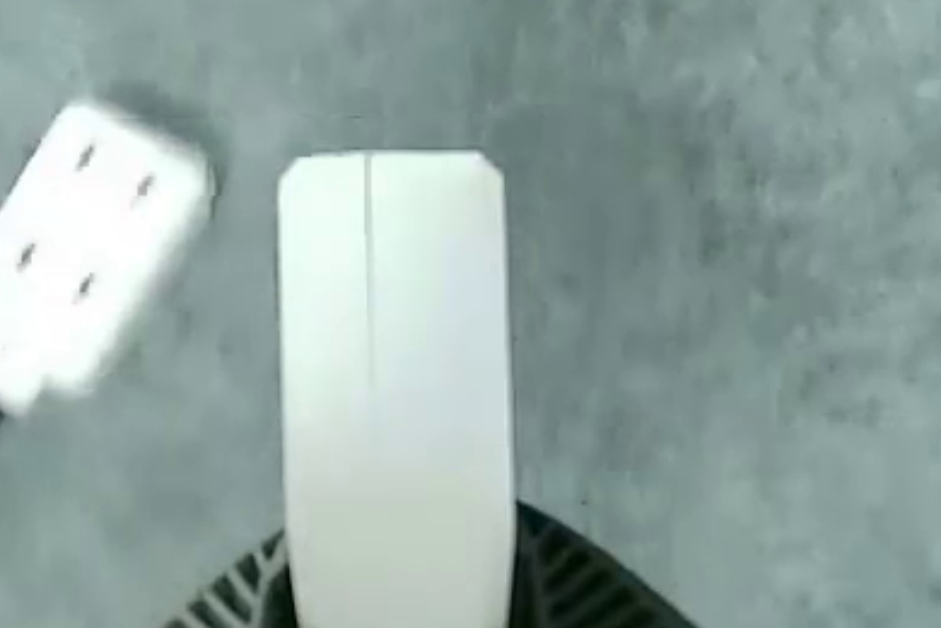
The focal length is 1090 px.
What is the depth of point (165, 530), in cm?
18.9
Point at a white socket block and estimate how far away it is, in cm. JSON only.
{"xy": [396, 375], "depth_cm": 9.9}
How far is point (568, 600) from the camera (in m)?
0.102
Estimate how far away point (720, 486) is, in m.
0.197
